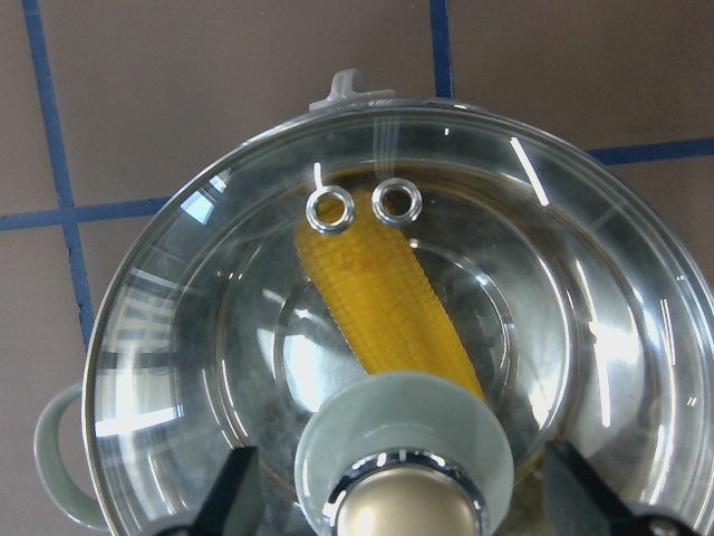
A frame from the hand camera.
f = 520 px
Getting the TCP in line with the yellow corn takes 0.010 metres to the left and 0.051 metres up.
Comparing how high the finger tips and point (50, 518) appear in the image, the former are higher.
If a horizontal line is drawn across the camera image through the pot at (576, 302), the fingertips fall below it.
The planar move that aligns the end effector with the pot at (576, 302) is 0.095 metres to the right and 0.033 metres up.
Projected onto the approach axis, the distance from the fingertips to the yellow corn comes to 0.070 metres.
